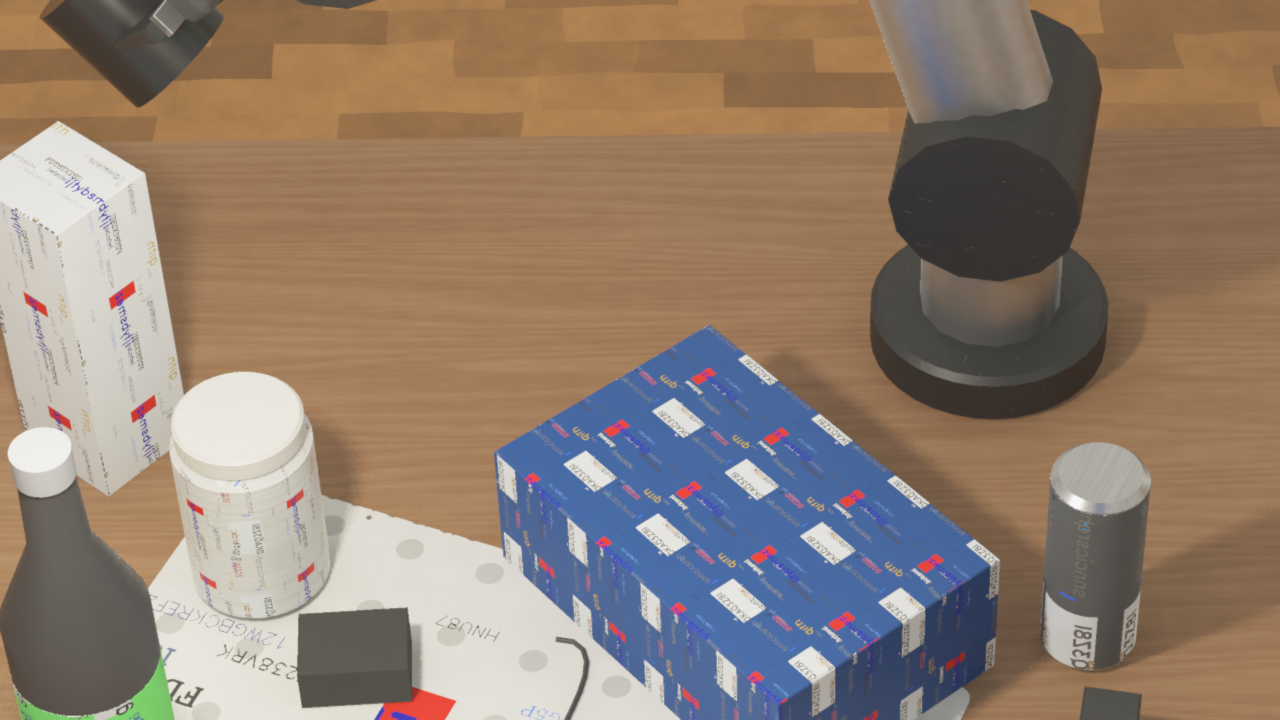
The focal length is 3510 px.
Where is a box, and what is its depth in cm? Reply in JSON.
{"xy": [86, 305], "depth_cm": 197.0}
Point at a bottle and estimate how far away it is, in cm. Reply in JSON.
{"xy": [75, 604], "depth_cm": 171.4}
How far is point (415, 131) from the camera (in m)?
3.575
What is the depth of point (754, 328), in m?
2.151
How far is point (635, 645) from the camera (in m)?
1.930
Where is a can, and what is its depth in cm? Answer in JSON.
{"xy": [1094, 555], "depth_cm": 187.5}
